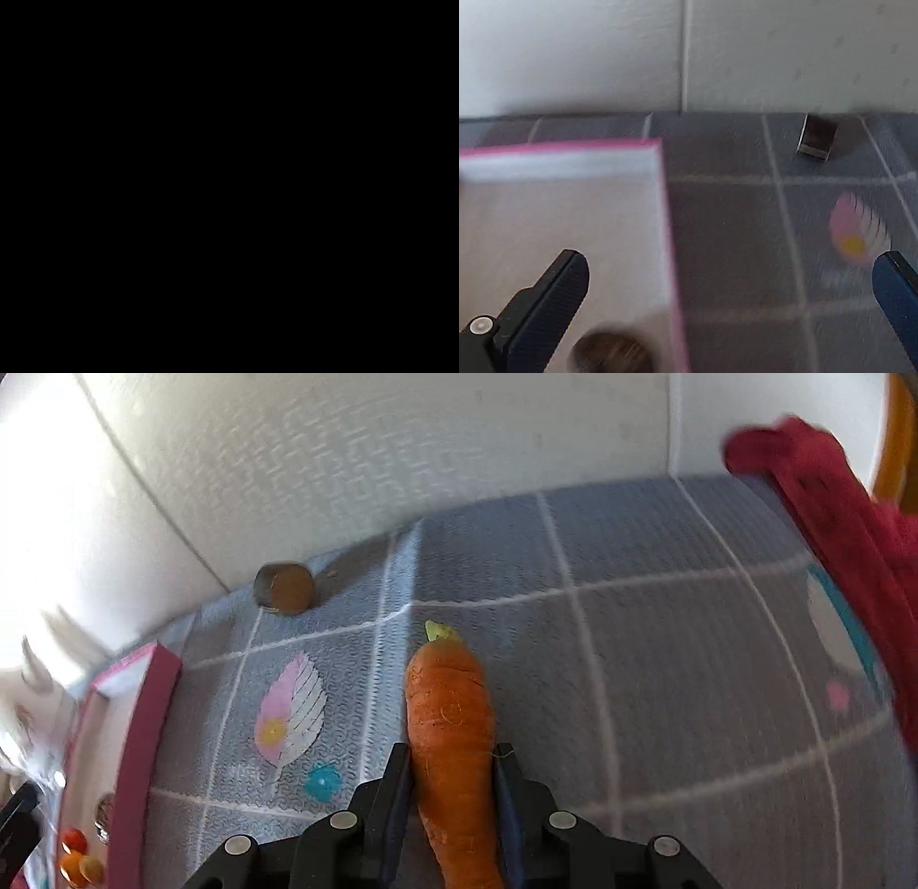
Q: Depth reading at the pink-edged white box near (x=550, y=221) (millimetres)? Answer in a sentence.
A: Seen from the camera, the pink-edged white box near (x=550, y=221) lies at a depth of 224 mm.
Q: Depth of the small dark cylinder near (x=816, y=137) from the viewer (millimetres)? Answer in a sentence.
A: Seen from the camera, the small dark cylinder near (x=816, y=137) lies at a depth of 245 mm.
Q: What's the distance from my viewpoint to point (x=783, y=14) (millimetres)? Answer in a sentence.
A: Relative to the camera, point (x=783, y=14) sits at a depth of 238 mm.
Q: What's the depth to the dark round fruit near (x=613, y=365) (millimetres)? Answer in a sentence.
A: The camera's distance to the dark round fruit near (x=613, y=365) comes out to 146 mm.
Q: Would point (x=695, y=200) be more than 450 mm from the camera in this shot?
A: No.
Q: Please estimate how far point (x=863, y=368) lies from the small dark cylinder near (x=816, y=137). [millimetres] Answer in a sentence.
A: Measured point to point, point (x=863, y=368) and the small dark cylinder near (x=816, y=137) are 169 mm apart.
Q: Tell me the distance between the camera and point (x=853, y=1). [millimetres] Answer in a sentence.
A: The distance from the camera to point (x=853, y=1) is 224 mm.
